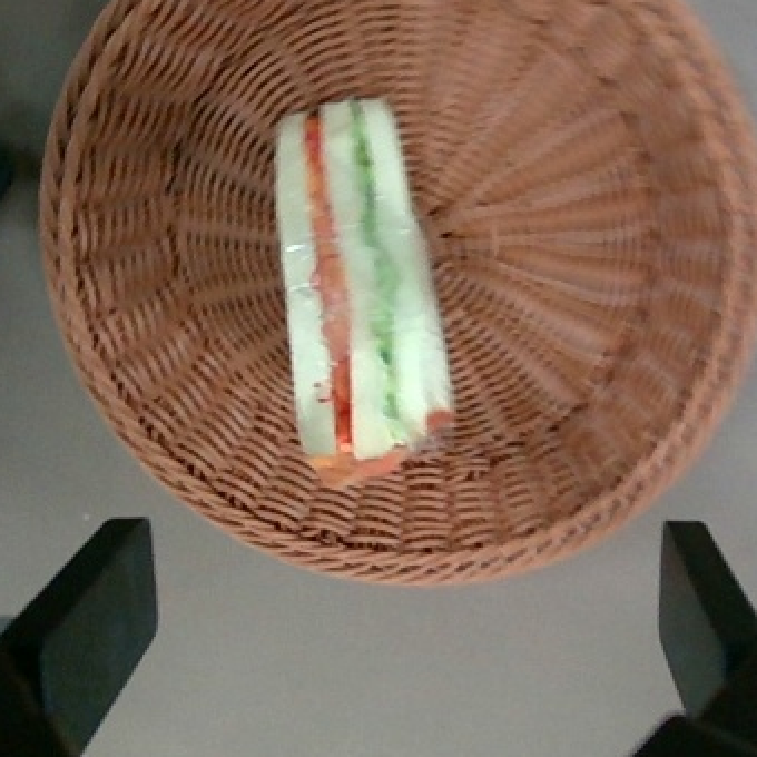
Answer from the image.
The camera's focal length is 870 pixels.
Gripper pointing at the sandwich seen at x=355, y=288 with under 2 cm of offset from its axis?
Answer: No.
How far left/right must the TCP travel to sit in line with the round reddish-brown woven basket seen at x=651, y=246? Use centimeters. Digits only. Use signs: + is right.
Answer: +8.9
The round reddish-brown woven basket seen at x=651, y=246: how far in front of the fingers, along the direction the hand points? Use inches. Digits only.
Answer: 8.6
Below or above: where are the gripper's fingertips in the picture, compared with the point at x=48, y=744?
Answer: Above.
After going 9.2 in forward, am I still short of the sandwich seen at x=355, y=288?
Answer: No.
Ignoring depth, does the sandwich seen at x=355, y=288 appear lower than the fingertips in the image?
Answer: No.
